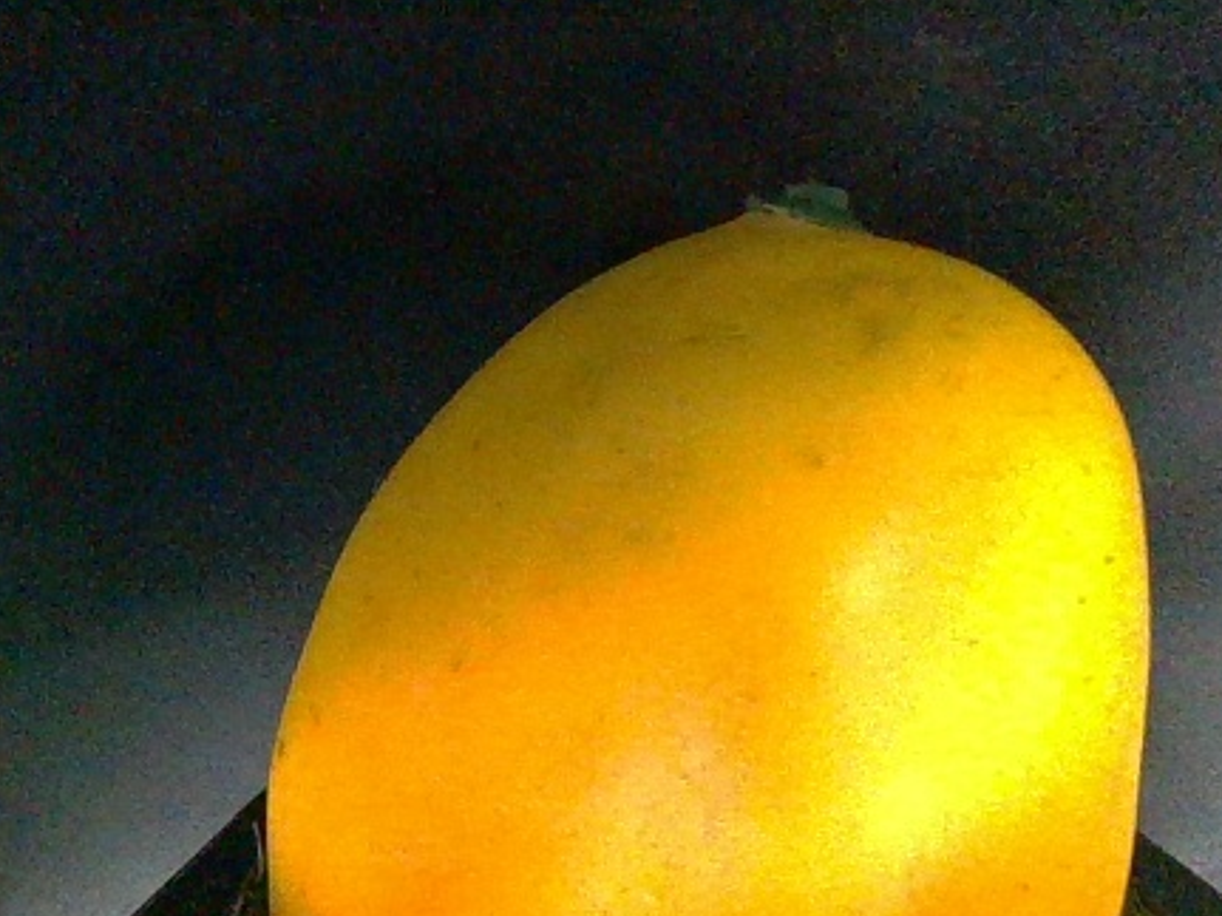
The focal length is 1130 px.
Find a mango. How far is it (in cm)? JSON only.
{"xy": [713, 747], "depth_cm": 6.4}
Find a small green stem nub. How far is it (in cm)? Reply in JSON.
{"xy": [812, 208], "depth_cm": 9.1}
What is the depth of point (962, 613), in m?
0.065
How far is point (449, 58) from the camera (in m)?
0.104
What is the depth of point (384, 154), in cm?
10.7
